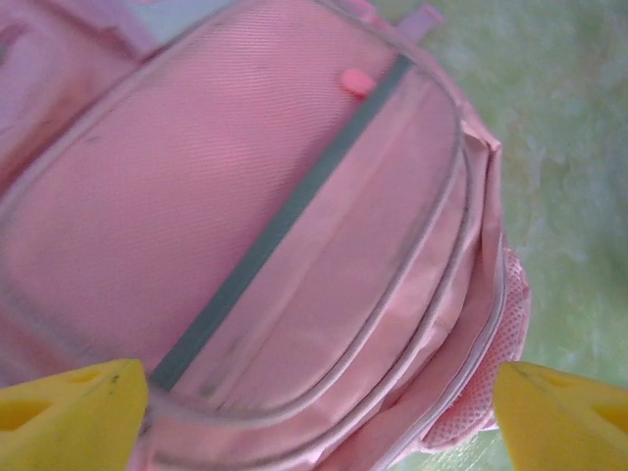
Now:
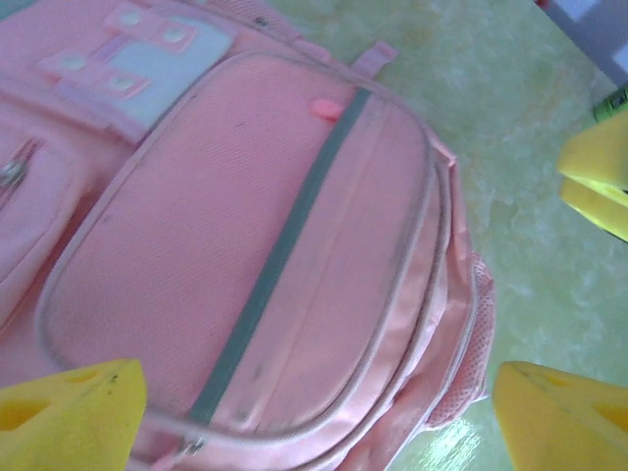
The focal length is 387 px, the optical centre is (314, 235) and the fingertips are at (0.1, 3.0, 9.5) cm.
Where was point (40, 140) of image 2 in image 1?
[26, 26]
